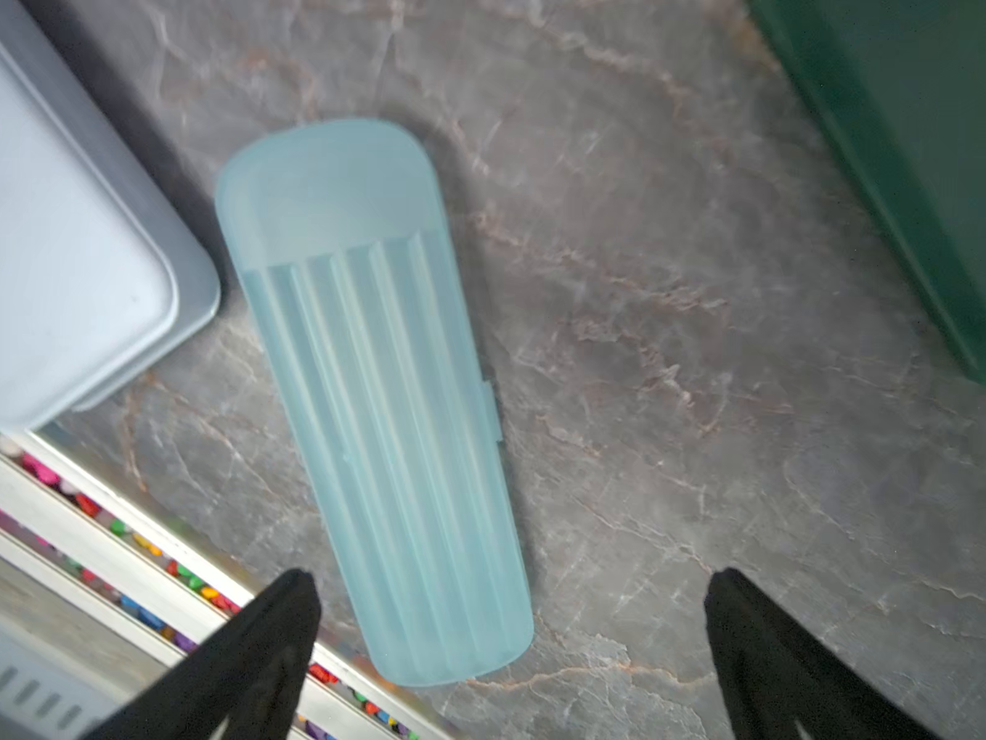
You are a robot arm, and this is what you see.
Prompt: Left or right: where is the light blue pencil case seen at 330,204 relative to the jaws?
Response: left

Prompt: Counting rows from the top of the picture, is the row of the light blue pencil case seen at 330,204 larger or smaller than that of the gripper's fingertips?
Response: smaller

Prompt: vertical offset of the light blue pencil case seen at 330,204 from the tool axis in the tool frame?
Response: 70 mm up

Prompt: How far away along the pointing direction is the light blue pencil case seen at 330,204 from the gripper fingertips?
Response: ~84 mm

